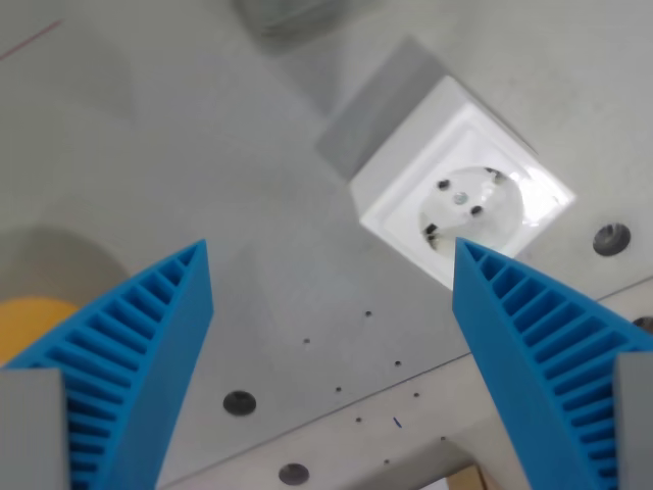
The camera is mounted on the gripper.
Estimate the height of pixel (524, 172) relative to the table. Its height is 5.0cm.
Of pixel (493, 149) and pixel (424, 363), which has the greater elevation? It's pixel (493, 149).
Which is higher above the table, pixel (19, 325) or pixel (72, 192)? Pixel (19, 325) is higher.
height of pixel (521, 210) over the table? Its height is 4.9cm.
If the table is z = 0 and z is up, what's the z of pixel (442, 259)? It's 5.1cm up.
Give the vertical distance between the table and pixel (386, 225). It's 5.0cm up.
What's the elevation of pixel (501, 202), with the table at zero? It's 3.8cm up.
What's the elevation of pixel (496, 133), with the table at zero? It's 4.8cm up.
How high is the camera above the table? It's 27.0cm up.
